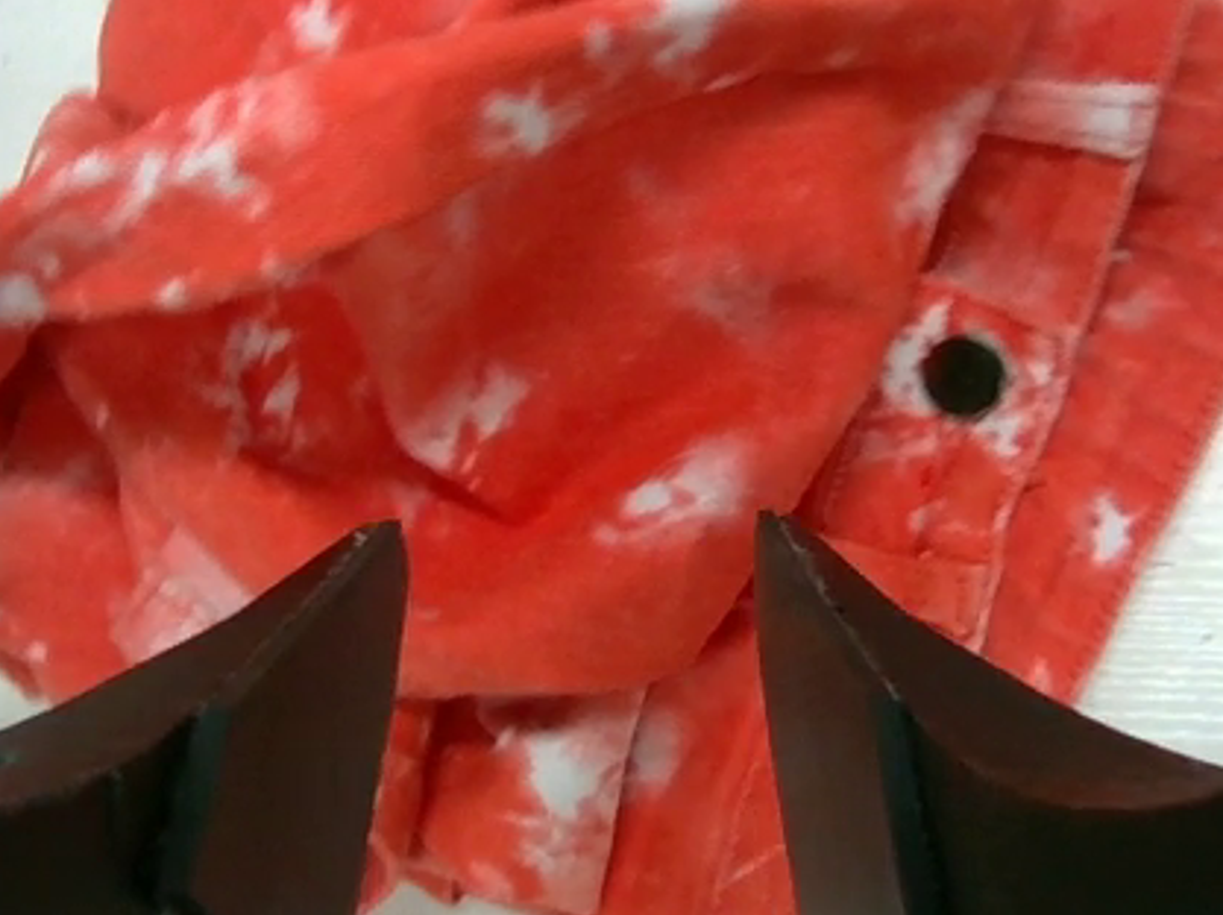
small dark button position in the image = <960, 379>
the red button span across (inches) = No red button visible
